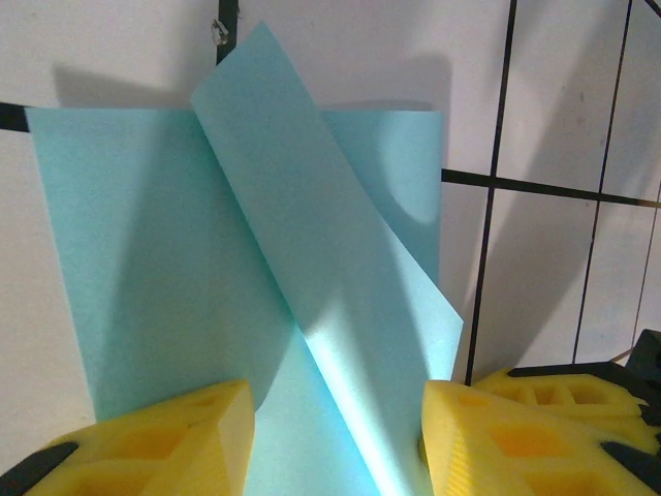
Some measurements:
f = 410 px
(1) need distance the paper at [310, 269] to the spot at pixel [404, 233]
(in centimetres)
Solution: 3.8 centimetres
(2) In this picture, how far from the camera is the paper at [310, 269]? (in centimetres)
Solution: 9.3 centimetres
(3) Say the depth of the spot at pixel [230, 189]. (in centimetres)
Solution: 8.5 centimetres
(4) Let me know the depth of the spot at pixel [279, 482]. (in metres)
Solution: 0.104 metres
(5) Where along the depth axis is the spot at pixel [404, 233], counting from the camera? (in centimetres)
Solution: 11.9 centimetres
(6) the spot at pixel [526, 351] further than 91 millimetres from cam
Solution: Yes
